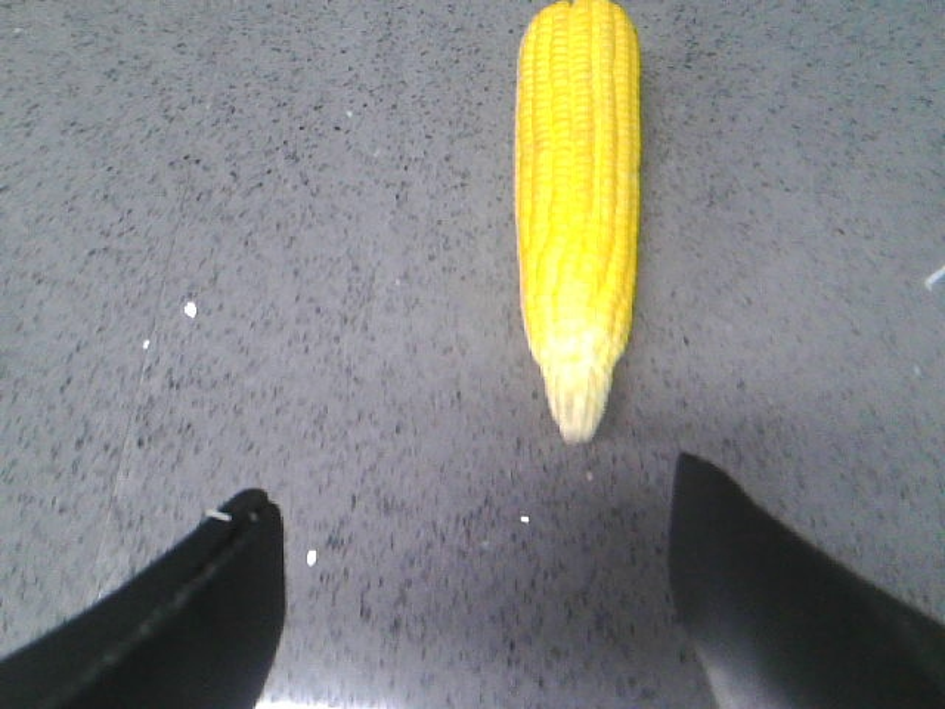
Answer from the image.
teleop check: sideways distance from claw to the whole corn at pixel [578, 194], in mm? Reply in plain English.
Compared with the fingertips, the whole corn at pixel [578, 194] sits off to the side by 37 millimeters to the right.
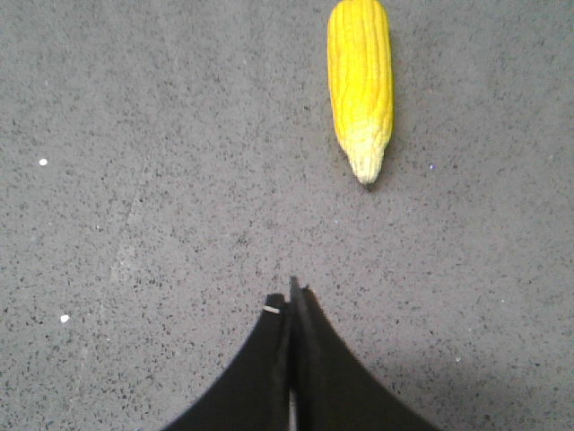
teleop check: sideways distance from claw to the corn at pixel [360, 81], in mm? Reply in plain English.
Compared with the fingertips, the corn at pixel [360, 81] sits off to the side by 51 millimeters to the right.
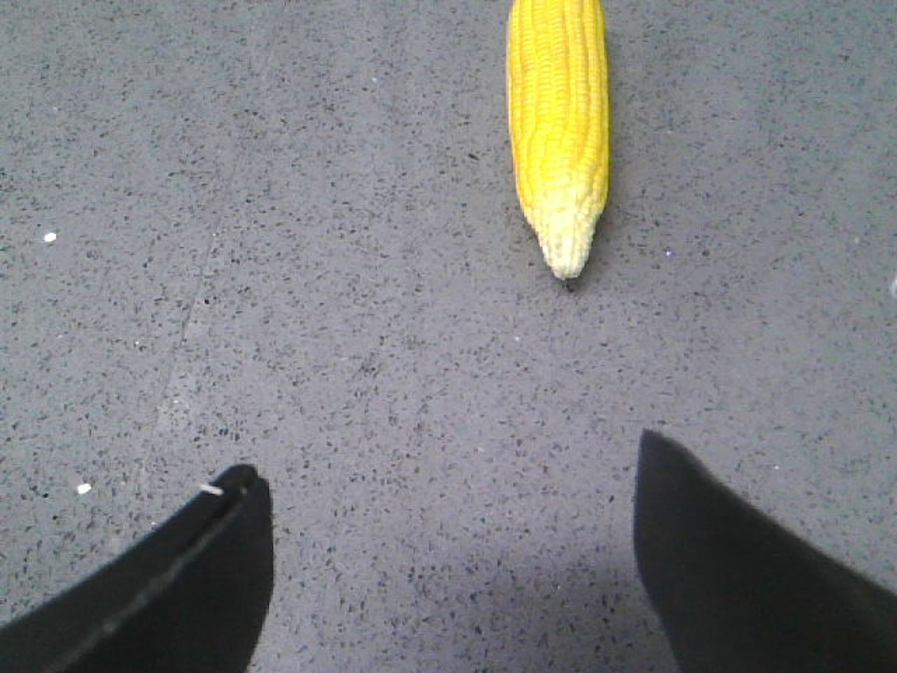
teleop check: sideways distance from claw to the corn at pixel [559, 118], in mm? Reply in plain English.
Compared with the fingertips, the corn at pixel [559, 118] sits off to the side by 48 millimeters to the right.
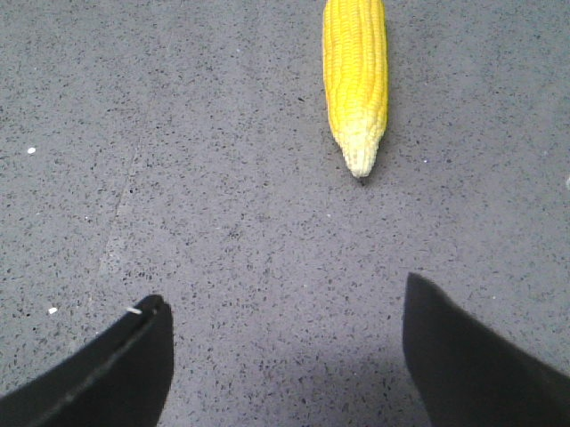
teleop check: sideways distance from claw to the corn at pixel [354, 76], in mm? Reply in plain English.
Compared with the fingertips, the corn at pixel [354, 76] sits off to the side by 47 millimeters to the right.
